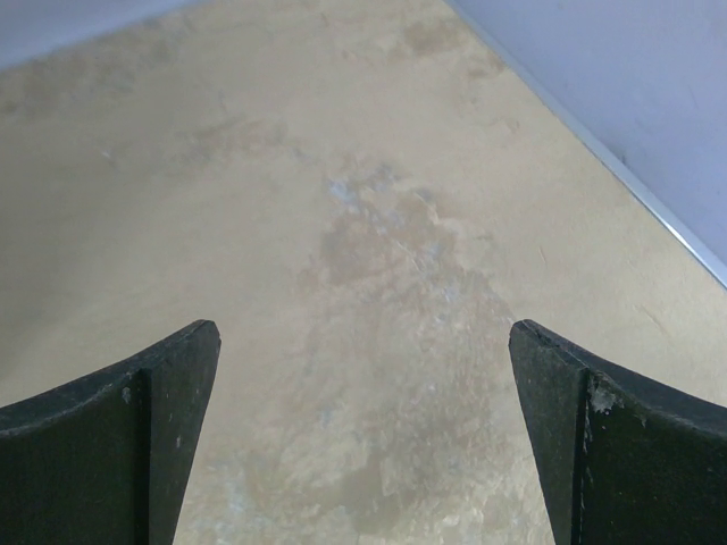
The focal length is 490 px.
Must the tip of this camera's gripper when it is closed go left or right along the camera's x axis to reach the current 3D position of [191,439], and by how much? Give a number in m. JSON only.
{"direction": "left", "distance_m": 0.045}

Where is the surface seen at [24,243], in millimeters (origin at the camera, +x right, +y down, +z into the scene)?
(-215, -18, 310)

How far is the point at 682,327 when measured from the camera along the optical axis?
0.805 feet

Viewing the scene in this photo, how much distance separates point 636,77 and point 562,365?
0.941 ft

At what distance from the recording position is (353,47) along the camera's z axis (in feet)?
1.246

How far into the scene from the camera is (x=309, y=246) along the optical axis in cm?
29.0

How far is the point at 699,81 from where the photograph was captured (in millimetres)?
279

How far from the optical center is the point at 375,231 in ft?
0.957

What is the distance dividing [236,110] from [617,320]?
0.930 feet

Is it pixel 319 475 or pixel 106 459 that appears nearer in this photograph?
pixel 106 459

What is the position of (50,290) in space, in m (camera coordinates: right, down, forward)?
(-0.186, 0.011, 0.290)

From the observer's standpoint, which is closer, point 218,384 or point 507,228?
point 218,384

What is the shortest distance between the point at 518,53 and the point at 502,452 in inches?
12.75

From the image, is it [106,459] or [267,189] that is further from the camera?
[267,189]

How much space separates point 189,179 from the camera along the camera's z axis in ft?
1.066

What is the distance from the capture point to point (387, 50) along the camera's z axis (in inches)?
14.73

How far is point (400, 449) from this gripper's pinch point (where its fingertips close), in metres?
0.103

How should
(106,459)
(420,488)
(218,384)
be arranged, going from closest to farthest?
(106,459), (420,488), (218,384)

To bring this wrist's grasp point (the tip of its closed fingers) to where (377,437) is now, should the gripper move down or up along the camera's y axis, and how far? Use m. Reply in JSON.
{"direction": "down", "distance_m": 0.060}

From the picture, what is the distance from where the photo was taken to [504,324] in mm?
255

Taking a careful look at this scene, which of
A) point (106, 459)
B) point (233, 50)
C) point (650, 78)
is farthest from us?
point (233, 50)

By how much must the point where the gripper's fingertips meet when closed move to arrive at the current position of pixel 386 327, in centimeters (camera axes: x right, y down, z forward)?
(1.2, 1.1, 11.0)

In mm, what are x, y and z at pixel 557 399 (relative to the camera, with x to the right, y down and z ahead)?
(45, 30, 113)

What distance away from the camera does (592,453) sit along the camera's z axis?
3.74 inches

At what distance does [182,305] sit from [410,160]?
165mm

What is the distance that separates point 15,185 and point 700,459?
1.323 ft

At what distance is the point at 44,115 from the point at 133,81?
0.070m
